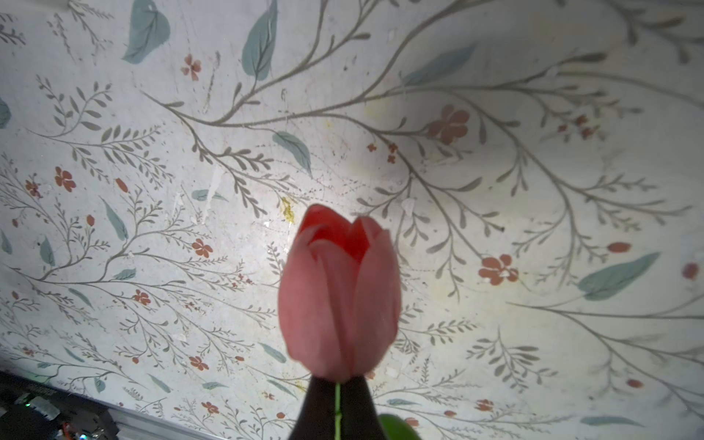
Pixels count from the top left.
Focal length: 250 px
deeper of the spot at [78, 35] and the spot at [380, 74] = The spot at [78, 35]
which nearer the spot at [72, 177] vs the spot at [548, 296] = The spot at [548, 296]
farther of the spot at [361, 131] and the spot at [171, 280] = The spot at [171, 280]
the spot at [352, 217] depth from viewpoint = 0.134 meters
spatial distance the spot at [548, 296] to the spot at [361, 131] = 0.125 meters
